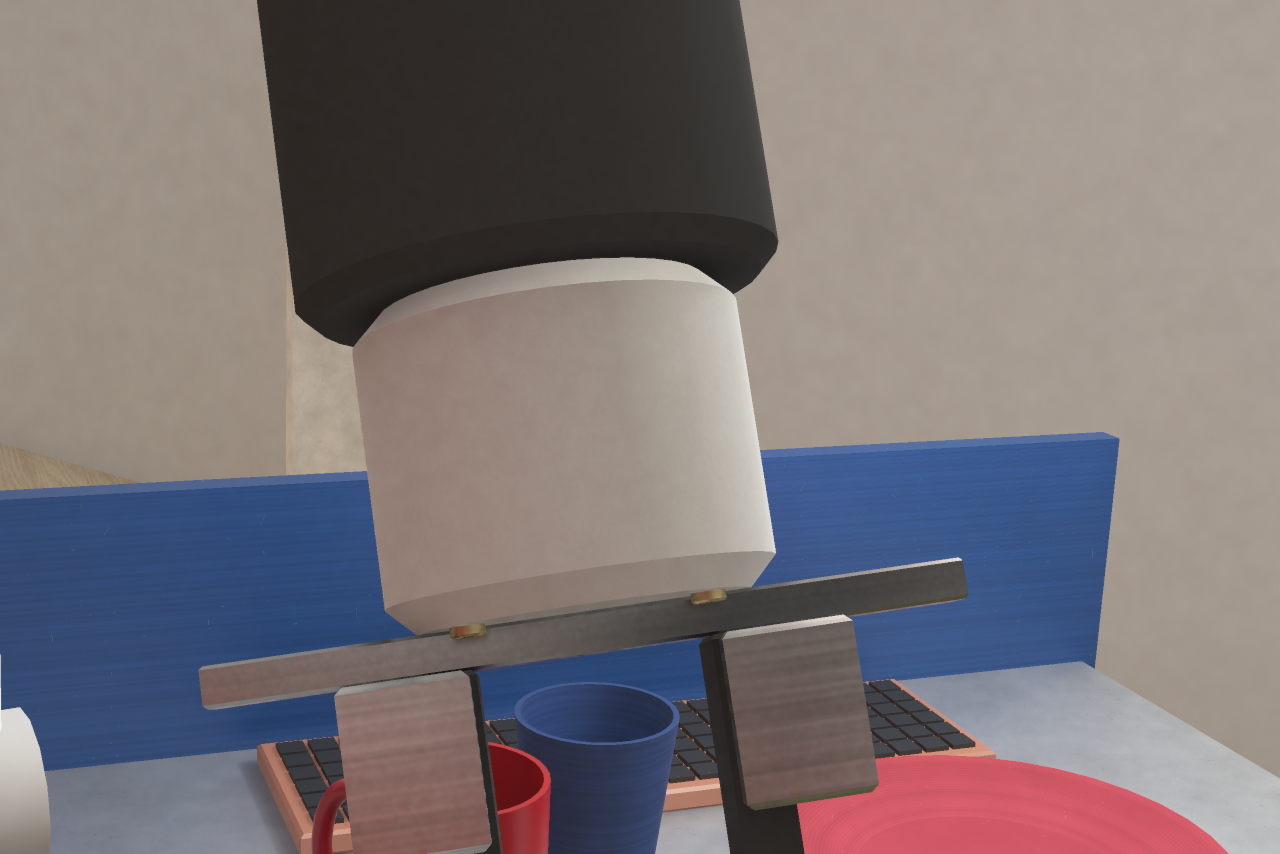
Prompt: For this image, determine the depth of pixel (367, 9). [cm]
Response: Maybe 25.4cm.

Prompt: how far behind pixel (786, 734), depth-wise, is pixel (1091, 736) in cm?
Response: Around 98.5cm, I think.

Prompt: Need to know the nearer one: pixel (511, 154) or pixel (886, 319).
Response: The closer one is pixel (511, 154).

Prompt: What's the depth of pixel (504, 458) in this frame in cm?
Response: Roughly 25.0cm from the viewpoint.

